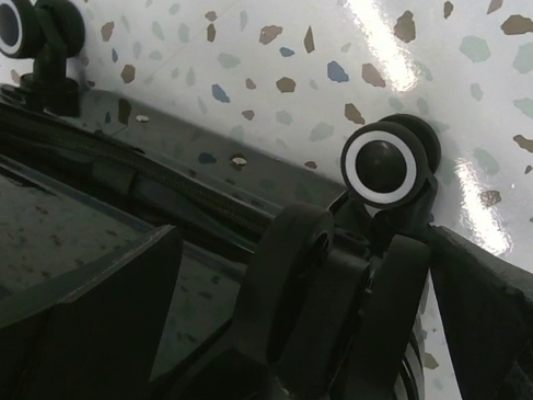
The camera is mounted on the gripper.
Compared with the white-ringed wheel at [379, 166], the black twin wheel at [389, 330] is, in distance from the camera, closer.
Looking at the image, the black twin wheel at [389, 330] is positioned relative to the white-ringed wheel at [379, 166] in this vertical direction: down.
To be horizontally centred in the photo, the white-ringed wheel at [379, 166] would need to move left.
